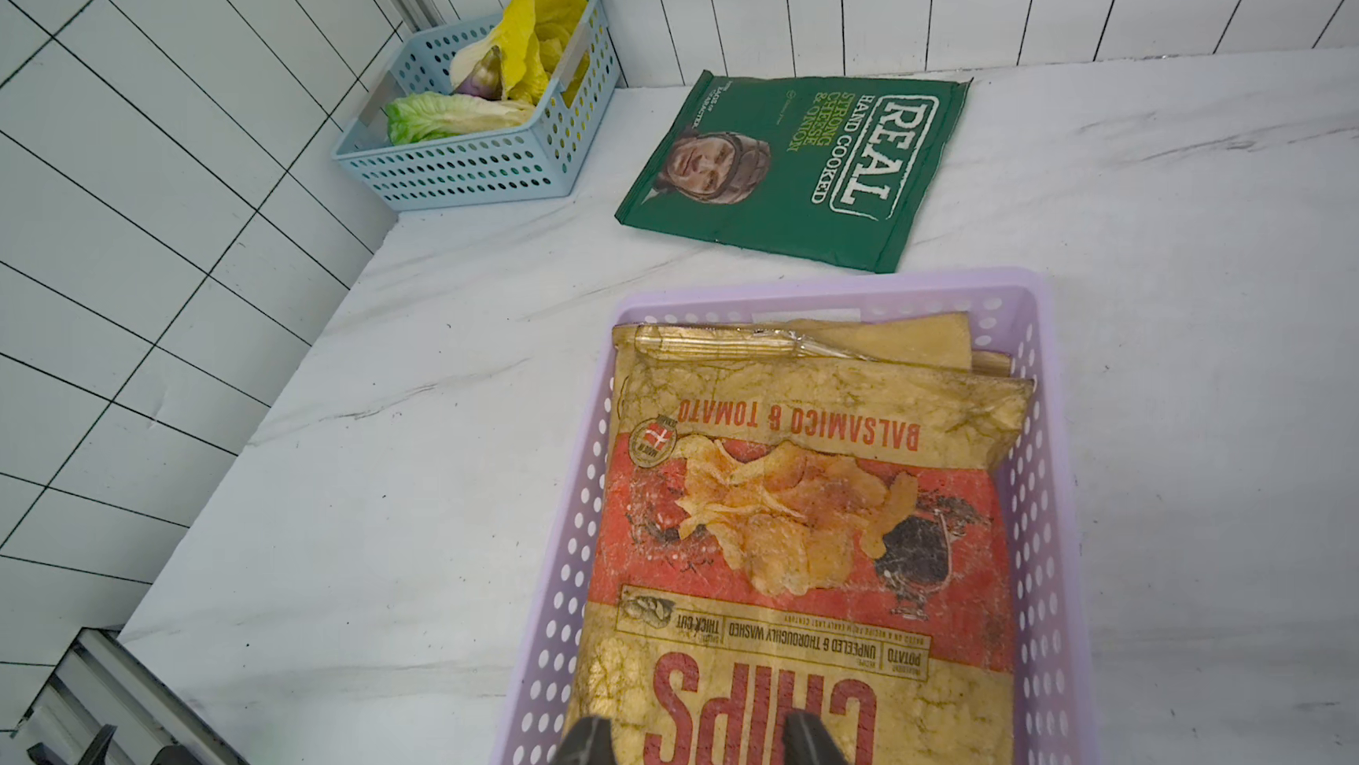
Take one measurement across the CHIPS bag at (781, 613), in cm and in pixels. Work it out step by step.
True span ≈ 21.1 cm
Edge pixels: (585, 610), (1011, 618)
Span in pixels = sqrt((1011 - 585)^2 + (618 - 610)^2) = 426 px
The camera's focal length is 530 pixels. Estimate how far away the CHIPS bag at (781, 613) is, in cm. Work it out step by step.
Depth = focal length * true span / span in pixels = 530 * 21.1 / 426 = 26.3 cm
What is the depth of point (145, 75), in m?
0.479
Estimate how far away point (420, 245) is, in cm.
62.5
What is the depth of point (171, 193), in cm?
50.4
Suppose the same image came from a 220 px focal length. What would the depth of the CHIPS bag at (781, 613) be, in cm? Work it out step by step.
Depth = focal length * true span / span in pixels = 220 * 21.1 / 426 = 10.9 cm
